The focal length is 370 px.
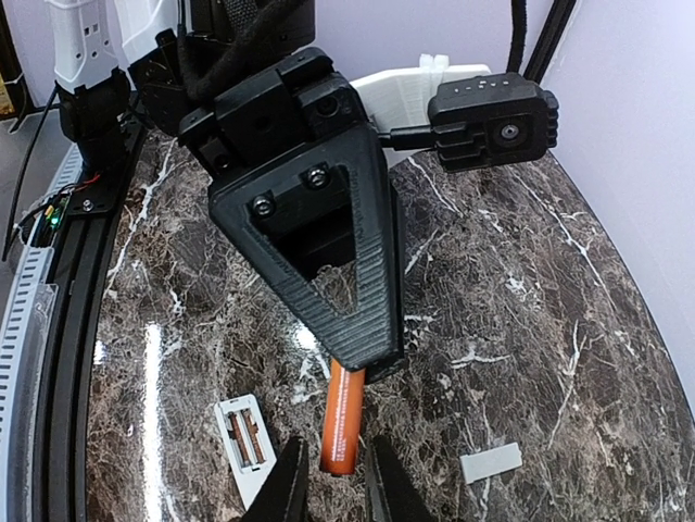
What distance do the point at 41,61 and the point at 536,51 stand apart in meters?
0.956

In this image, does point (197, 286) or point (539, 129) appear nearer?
point (539, 129)

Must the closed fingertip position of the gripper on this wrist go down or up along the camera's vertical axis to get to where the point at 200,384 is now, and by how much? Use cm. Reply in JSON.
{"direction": "down", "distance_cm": 5.4}

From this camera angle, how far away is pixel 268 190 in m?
0.126

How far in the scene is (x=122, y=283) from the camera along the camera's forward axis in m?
0.341

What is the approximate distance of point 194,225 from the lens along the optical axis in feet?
1.305

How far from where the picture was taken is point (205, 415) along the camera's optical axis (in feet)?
0.925

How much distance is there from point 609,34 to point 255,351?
2.428ft

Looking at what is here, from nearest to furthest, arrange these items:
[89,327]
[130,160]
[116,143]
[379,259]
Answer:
[379,259], [89,327], [116,143], [130,160]

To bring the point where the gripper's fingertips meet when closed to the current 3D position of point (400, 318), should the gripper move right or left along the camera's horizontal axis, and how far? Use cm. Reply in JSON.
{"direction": "right", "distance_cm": 1.8}

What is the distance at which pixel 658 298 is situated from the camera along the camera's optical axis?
42.5cm

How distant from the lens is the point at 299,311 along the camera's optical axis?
10.8 centimetres

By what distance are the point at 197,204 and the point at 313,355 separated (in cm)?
22.5

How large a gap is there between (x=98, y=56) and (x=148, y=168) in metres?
0.177

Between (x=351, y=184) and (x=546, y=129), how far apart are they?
8.8cm

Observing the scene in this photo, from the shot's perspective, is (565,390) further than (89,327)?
Yes

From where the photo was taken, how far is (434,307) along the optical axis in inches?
14.80

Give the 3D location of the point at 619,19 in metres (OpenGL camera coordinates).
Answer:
(0.482, 0.414, -0.413)

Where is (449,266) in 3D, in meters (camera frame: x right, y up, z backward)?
(0.127, -0.006, -0.410)

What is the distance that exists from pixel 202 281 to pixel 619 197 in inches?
25.18

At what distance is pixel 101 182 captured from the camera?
0.404 meters

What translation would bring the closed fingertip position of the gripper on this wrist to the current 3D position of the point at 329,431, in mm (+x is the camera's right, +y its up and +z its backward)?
(-3, 5, -3)

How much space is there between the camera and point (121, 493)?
0.748ft

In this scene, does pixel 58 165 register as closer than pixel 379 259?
No

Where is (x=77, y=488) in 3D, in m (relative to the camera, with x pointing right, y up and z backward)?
(-0.219, -0.191, -0.220)

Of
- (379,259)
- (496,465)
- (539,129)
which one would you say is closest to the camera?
(379,259)

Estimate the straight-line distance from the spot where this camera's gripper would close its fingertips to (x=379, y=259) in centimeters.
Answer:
5.6
